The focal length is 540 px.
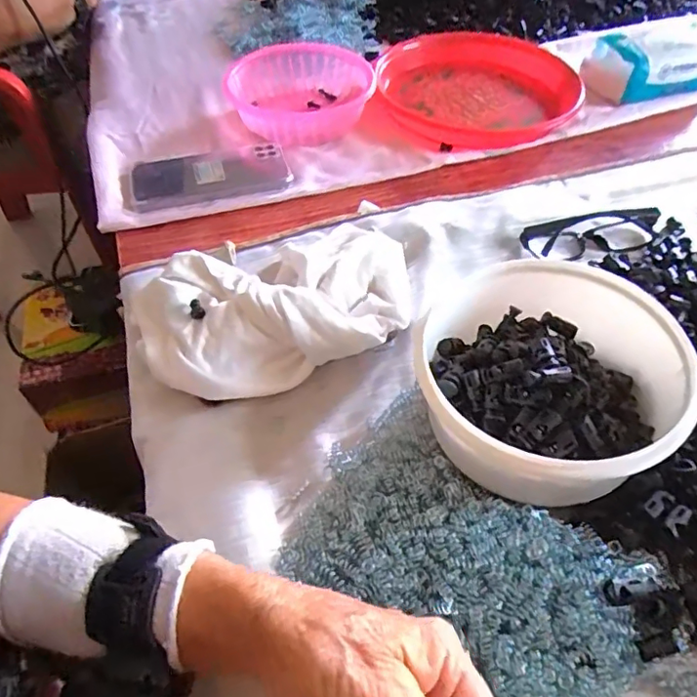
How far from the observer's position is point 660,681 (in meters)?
0.294

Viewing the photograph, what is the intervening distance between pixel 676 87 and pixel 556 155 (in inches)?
8.88

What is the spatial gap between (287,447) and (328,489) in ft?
0.148

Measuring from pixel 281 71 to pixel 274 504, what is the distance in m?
0.735

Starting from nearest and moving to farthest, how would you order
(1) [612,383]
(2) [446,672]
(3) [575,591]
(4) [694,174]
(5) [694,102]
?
(2) [446,672]
(3) [575,591]
(1) [612,383]
(4) [694,174]
(5) [694,102]

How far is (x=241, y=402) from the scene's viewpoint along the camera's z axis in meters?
0.402

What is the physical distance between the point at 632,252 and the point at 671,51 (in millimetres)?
363

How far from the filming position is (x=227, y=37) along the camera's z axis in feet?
3.489

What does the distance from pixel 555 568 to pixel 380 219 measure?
1.206 ft

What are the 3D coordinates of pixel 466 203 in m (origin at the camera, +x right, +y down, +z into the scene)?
(0.124, -0.153, 0.570)

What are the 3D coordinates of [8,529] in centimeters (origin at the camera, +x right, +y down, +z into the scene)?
(-17.4, 9.3, 27.7)

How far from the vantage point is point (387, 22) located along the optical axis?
38.47 inches

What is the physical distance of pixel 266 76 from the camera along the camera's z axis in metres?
0.863

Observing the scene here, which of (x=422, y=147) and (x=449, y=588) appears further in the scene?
(x=422, y=147)

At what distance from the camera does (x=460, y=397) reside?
0.348 meters

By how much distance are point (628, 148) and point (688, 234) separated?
179mm

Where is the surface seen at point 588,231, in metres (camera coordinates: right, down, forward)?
(0.239, -0.116, 0.541)

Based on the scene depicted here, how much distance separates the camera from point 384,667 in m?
0.219

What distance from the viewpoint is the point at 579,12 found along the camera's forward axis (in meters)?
0.967

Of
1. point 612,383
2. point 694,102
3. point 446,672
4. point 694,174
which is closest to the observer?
point 446,672

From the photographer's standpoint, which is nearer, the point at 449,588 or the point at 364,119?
the point at 449,588

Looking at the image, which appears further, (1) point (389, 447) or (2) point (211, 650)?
(1) point (389, 447)

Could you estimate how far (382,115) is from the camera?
2.249ft
